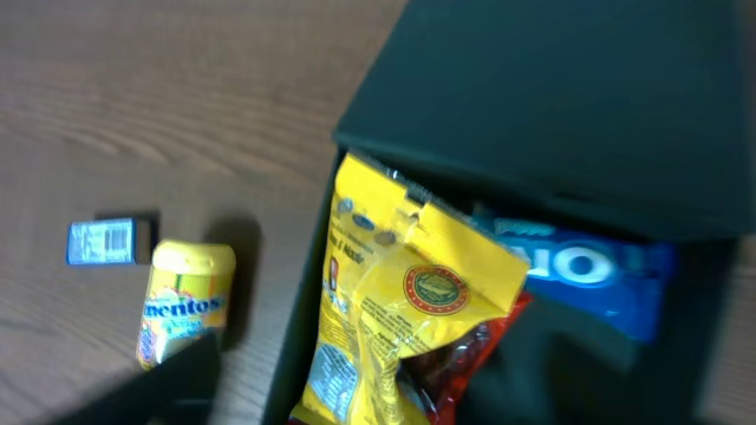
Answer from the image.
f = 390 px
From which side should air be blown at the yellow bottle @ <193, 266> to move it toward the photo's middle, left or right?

left

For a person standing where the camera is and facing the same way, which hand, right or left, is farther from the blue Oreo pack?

left

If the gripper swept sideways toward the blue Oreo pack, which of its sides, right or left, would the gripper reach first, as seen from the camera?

left

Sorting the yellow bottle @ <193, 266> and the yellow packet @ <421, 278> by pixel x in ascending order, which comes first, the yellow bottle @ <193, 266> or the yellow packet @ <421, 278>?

the yellow bottle

